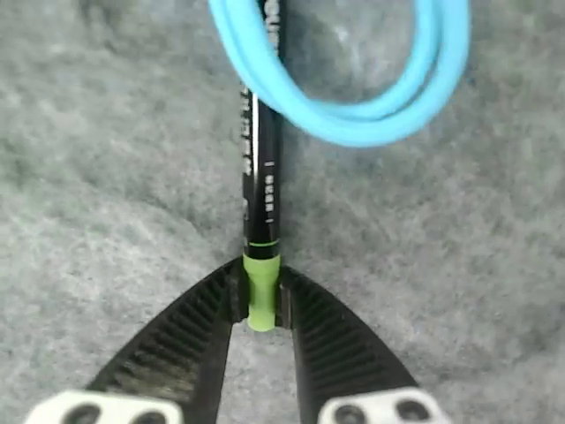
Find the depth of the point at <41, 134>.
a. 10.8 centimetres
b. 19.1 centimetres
a. 10.8 centimetres

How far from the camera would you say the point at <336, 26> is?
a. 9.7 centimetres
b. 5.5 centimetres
a. 9.7 centimetres

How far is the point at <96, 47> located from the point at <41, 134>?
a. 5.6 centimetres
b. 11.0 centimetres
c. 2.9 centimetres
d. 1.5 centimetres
c. 2.9 centimetres

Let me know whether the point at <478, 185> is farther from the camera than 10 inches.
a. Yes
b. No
b. No

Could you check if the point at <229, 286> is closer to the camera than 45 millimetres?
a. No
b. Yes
a. No

